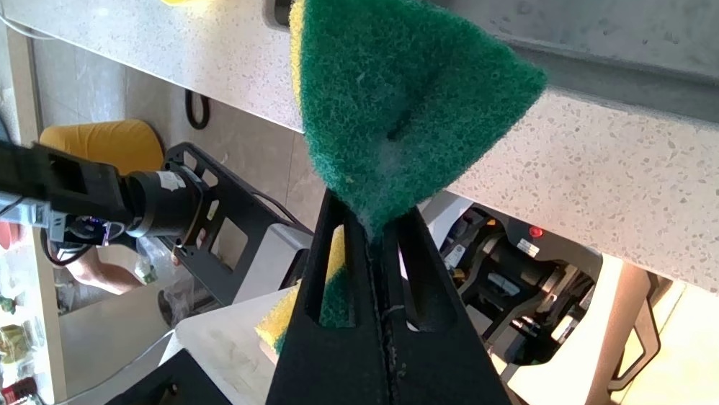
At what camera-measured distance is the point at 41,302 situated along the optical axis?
4.326 feet

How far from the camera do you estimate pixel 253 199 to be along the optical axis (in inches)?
23.38

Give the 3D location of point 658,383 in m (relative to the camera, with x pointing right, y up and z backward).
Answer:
(0.710, -0.431, -1.150)

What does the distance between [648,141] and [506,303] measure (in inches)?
32.49

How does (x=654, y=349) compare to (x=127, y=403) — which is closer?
(x=127, y=403)

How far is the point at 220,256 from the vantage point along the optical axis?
627mm

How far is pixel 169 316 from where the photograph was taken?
196.4cm

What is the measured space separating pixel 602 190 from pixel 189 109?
2.05 m

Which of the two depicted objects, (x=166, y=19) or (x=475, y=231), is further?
(x=475, y=231)

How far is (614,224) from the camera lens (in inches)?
13.39

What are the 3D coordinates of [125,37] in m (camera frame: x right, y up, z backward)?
(-0.352, 0.249, -0.673)

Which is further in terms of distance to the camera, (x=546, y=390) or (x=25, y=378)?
(x=25, y=378)

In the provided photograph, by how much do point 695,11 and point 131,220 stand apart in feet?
2.07

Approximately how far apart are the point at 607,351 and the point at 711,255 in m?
0.81

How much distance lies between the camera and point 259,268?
1.872 feet

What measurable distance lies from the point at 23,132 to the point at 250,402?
1149mm

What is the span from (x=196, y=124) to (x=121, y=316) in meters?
0.90

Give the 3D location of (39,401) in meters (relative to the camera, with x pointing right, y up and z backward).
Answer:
(-1.107, -0.689, -1.505)

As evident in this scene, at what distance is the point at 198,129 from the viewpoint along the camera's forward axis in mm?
2101

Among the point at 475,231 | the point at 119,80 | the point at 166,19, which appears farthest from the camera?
the point at 119,80

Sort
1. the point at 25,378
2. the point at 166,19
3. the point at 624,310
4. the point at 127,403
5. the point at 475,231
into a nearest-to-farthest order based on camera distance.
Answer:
the point at 127,403, the point at 166,19, the point at 624,310, the point at 475,231, the point at 25,378

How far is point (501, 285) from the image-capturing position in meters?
1.11

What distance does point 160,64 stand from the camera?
63.3cm
